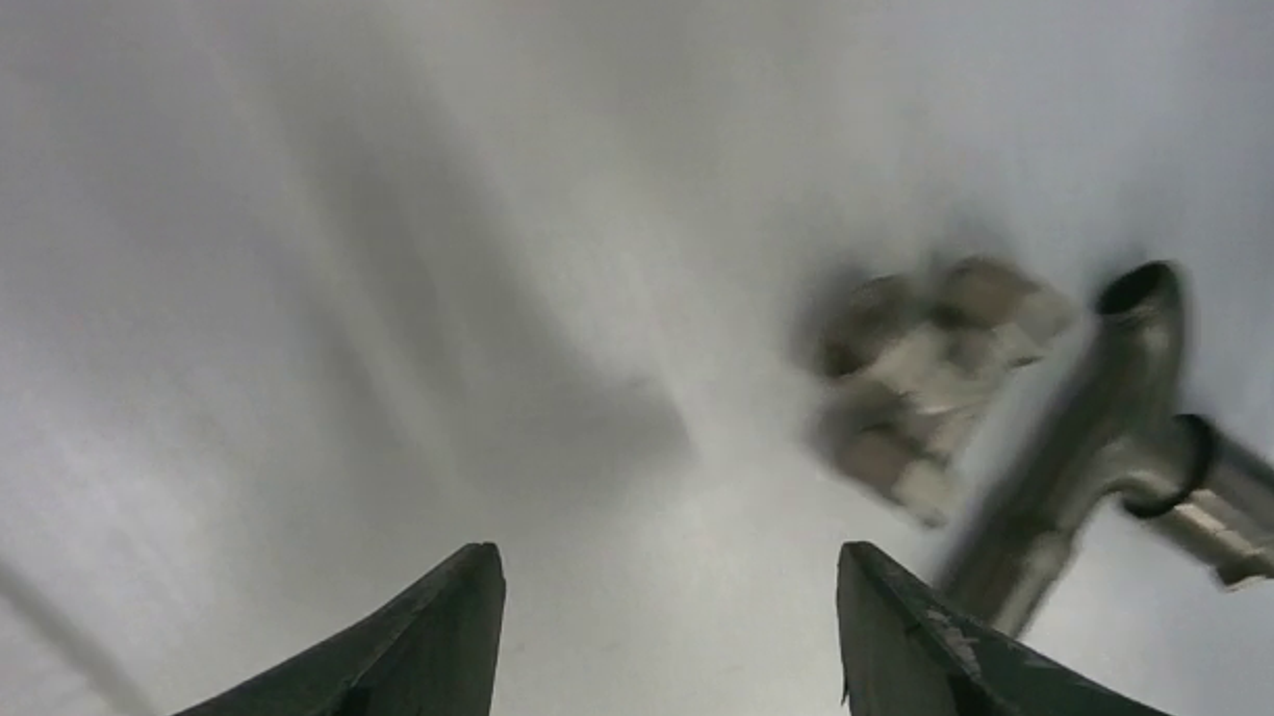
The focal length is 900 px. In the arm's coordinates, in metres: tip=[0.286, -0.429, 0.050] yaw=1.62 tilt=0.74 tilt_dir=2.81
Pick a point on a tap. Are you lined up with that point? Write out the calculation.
Tap: pixel (1141, 452)
Going straight down, the gripper lands at: (614, 508)
Gap right in the image: about 0.112 m
Gap up in the image: about 0.006 m
Image right, in the arm's axes = (cos(yaw), sin(yaw)) = (cos(1.62), sin(1.62)) = (-0.049, 0.999)
Image up, in the arm's axes = (-sin(yaw), cos(yaw)) = (-0.999, -0.049)
Move = gap right * image right + gap up * image up = 0.112 * (-0.049, 0.999) + 0.006 * (-0.999, -0.049) = (-0.011, 0.112) m
New position = tip + move = (0.286, -0.429) + (-0.011, 0.112) = (0.275, -0.317) m
Distance to move = sqrt((-0.011)^2 + 0.112^2) = 0.113 m
Lined up (within 0.02 m)? 0.113 >= 0.02, so no
